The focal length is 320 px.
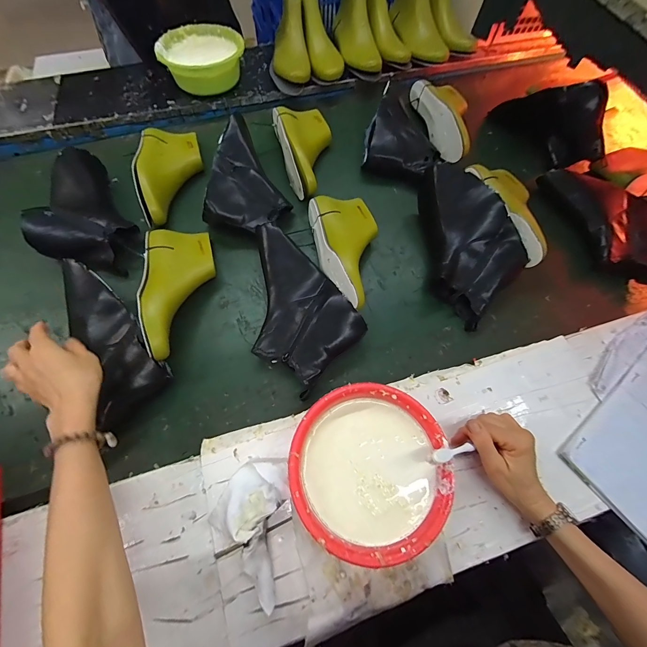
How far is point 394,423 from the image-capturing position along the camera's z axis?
1.384 feet

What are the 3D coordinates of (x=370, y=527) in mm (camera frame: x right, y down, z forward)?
(54, 237, 368)

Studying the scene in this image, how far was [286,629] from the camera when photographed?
1.214ft

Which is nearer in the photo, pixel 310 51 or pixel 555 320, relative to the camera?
pixel 555 320

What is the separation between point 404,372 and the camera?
1.725 ft

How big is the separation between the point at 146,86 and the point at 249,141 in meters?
0.38

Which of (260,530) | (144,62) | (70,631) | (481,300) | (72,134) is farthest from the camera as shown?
(144,62)

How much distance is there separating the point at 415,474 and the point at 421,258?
15.34 inches

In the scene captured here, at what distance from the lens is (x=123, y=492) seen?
1.365 feet

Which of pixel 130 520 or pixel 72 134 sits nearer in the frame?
pixel 130 520

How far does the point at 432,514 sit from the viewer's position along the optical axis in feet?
1.20

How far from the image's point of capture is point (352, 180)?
728mm

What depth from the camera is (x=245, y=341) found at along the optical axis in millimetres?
546

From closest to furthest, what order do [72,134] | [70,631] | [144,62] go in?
[70,631] → [72,134] → [144,62]

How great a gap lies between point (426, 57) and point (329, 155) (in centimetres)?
39.4

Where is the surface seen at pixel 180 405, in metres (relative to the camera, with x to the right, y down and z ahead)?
(-0.224, 0.129, 0.498)

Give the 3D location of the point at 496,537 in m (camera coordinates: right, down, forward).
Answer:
(0.228, 0.281, 0.418)

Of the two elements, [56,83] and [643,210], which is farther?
[56,83]

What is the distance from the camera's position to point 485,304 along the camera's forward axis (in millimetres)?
543

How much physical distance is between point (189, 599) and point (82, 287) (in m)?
0.47

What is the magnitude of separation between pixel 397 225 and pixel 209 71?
0.53 m

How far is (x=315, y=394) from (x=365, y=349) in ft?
0.38

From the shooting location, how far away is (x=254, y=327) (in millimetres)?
555
